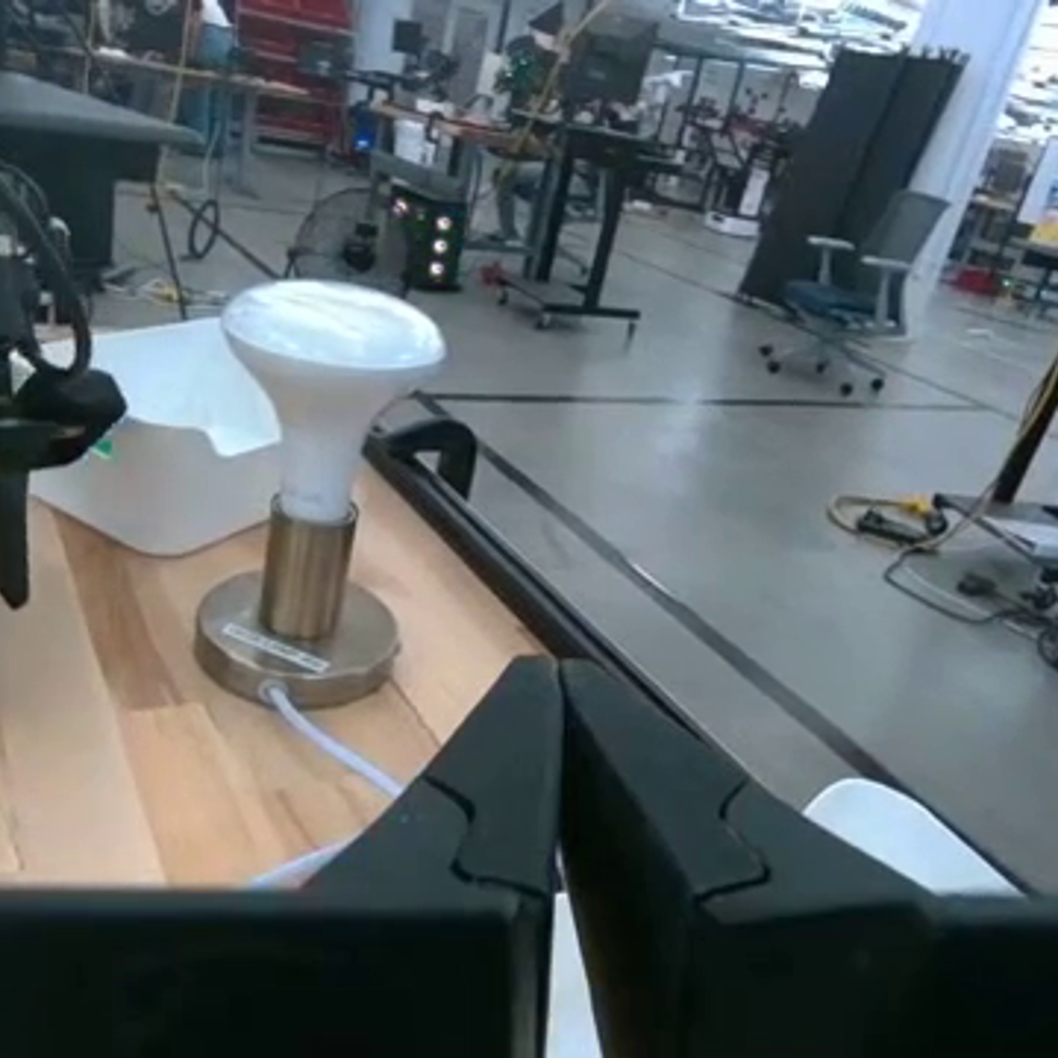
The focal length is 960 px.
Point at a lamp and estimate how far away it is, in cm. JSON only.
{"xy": [336, 348], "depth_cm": 37.7}
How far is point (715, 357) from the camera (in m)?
4.91
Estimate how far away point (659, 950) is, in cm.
6.5
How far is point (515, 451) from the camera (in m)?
3.26
